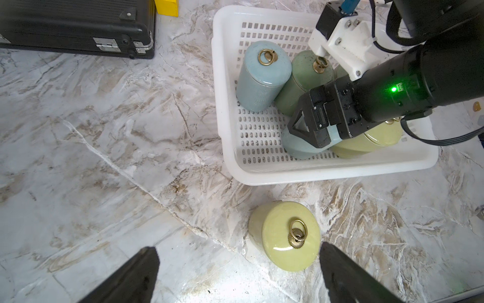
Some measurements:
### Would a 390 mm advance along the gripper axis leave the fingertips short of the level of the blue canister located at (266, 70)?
no

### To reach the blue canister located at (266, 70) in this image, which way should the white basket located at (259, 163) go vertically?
up

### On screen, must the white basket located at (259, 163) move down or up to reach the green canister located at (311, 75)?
up

